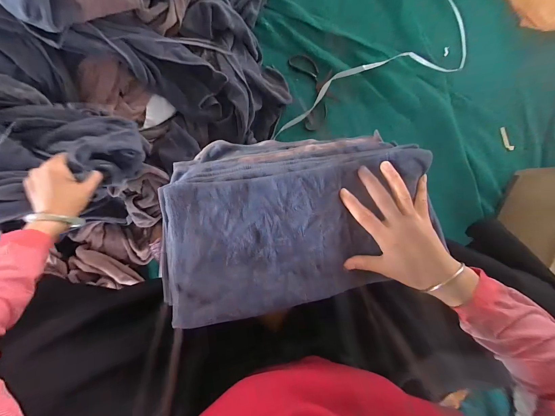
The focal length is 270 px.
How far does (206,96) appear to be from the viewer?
58.1 cm

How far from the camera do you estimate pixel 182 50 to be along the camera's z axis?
1.771ft

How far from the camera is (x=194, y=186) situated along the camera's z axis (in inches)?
12.40

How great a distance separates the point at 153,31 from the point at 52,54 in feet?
0.546

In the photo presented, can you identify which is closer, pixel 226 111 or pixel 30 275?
pixel 30 275

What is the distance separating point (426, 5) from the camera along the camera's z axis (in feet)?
2.503

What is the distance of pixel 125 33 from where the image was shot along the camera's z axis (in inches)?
18.61

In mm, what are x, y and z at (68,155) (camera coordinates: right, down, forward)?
(-306, -77, 395)

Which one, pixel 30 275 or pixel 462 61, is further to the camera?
pixel 462 61

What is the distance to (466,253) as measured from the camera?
0.461 meters

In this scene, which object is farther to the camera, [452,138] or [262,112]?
[452,138]

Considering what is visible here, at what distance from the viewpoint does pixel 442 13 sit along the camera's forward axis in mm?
758

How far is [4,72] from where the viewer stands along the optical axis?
0.444m

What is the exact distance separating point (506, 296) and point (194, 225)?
0.364 meters

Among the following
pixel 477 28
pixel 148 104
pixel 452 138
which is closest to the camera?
pixel 148 104

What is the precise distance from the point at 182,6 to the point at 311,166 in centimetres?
44.2

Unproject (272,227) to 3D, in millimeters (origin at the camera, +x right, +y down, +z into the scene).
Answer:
(-6, 23, 322)

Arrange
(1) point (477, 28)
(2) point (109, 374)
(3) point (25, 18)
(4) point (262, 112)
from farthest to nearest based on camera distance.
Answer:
(1) point (477, 28)
(4) point (262, 112)
(3) point (25, 18)
(2) point (109, 374)

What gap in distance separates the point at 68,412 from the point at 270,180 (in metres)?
0.327

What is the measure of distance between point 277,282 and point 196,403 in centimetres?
20.2

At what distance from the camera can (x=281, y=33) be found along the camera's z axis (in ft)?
2.305

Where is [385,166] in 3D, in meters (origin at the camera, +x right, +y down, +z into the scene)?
(0.137, -0.052, 0.340)

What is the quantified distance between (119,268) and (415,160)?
0.649 metres
